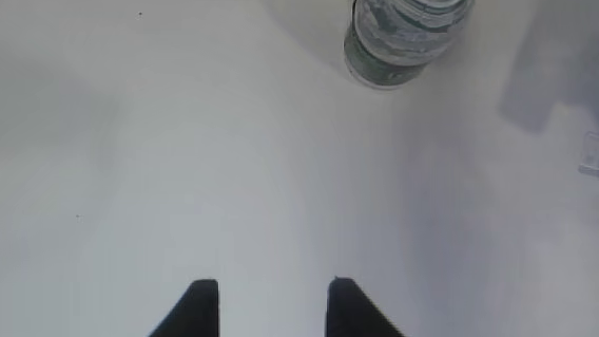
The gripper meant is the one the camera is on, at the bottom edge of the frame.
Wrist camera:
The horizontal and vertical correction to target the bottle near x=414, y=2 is 6.9 cm to the right and 6.6 cm up.
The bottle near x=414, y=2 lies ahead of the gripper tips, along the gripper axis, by 16.3 cm.
